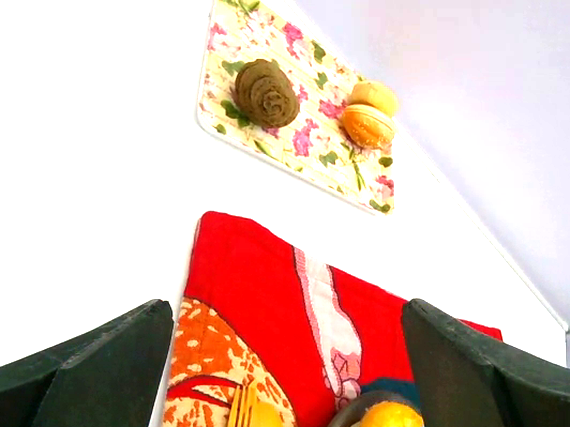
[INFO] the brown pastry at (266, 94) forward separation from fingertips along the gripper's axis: 301 mm
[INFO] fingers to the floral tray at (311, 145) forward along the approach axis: 347 mm
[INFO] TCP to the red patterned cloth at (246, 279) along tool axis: 148 mm
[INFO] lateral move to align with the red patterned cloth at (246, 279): 45 mm left
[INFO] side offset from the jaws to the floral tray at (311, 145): 17 mm right
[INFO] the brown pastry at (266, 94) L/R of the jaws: left
